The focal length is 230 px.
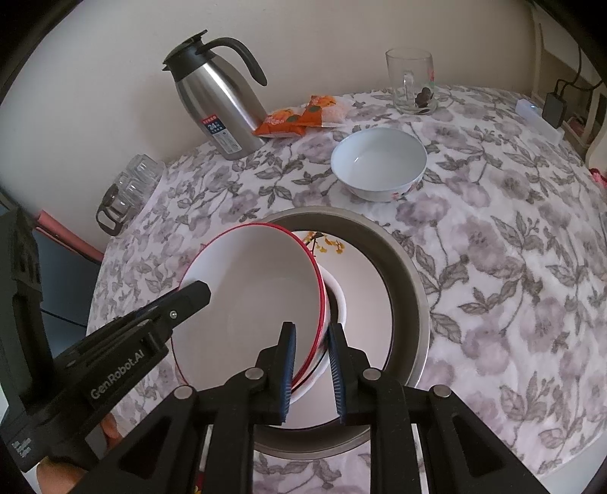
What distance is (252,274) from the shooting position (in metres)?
0.164

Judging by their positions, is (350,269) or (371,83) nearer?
(350,269)

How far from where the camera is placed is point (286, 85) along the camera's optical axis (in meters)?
0.413

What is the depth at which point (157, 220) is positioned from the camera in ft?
1.519

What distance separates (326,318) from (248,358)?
7.0cm

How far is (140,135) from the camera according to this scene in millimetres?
488

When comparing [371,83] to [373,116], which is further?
[371,83]

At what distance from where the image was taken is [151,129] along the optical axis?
1.566 feet

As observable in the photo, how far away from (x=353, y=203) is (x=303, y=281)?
176 millimetres

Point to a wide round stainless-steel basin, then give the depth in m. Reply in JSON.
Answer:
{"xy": [410, 274], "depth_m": 0.170}

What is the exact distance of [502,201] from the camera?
211 millimetres

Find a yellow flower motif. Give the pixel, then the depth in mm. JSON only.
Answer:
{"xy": [339, 247], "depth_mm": 209}

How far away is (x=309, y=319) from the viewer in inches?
5.49

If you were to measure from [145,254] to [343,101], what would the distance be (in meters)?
0.514

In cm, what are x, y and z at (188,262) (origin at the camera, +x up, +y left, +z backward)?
(0.9, 20.0, -35.5)

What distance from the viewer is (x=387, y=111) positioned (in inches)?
13.40

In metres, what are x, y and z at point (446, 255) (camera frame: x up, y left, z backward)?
(0.013, -0.150, -0.220)

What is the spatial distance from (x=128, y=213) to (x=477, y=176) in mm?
811

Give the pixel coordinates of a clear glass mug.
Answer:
(412, 82)

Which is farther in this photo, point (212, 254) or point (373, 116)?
point (373, 116)
